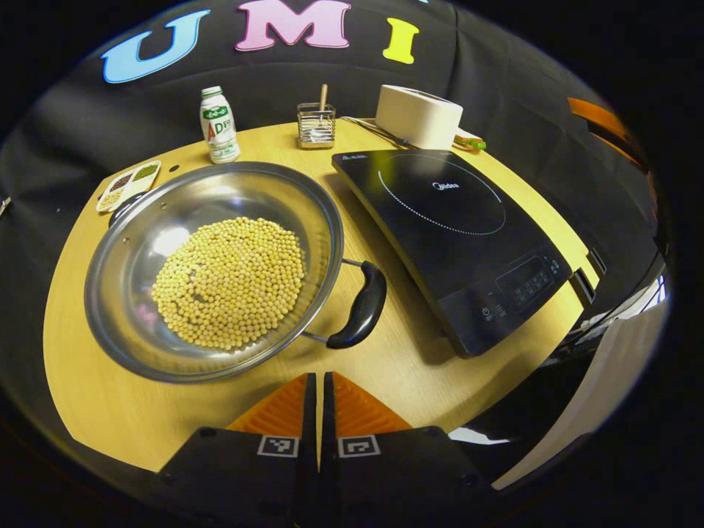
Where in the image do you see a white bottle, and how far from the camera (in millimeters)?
(218,125), 318 millimeters

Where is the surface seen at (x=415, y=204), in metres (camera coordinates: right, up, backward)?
(0.081, 0.085, -0.281)

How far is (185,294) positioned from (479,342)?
30.2 centimetres

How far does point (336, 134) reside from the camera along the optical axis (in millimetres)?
528

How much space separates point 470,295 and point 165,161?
2.330 ft

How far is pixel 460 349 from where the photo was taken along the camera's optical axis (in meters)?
0.180

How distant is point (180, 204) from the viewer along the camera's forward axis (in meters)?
0.240

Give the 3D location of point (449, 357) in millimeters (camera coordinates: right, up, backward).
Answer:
(105, -108, -213)

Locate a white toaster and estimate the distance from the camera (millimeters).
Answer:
[419, 116], 426 millimeters

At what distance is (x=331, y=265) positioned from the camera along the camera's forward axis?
0.583 feet

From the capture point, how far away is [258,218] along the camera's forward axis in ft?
0.928

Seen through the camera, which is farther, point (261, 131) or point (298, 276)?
point (261, 131)

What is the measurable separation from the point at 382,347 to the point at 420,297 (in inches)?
3.11

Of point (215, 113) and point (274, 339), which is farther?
point (215, 113)

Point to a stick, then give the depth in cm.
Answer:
[324, 96], 41.6 cm

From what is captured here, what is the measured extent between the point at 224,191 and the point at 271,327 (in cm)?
21.1

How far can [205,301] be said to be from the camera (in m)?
0.209

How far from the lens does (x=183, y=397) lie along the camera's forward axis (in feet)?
0.481

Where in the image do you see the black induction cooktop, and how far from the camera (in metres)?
(452,227), 0.265 metres

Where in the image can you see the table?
[92,411]

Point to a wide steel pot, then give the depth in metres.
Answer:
(136, 220), 0.194 metres

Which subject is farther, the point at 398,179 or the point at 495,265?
the point at 398,179

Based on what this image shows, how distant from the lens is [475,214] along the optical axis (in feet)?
0.949
